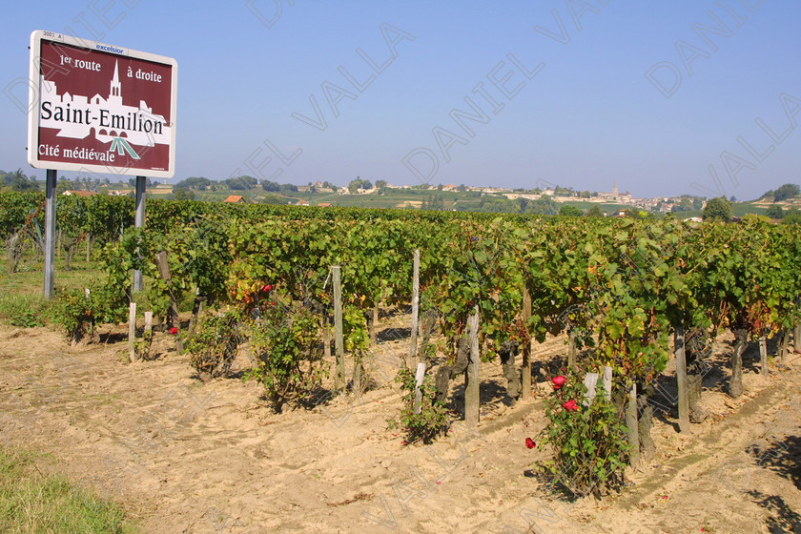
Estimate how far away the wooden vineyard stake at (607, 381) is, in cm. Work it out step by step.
Endpoints: (609, 366), (607, 400)
Actual size ≈ 30.5 cm
Size in pixels = sqrt((609 - 607)^2 + (400 - 366)^2) = 34 px
Focal length ≈ 570 px
Distance from the camera = focal length * actual size / size in pixels = 570 * 30.5 / 34 = 511.3 cm
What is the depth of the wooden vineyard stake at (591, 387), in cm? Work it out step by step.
Endpoints: (592, 372), (587, 406)
Actual size ≈ 29.9 cm
Size in pixels = sqrt((592 - 587)^2 + (406 - 372)^2) = 34 px
Distance from the camera = focal length * actual size / size in pixels = 570 * 29.9 / 34 = 501.3 cm
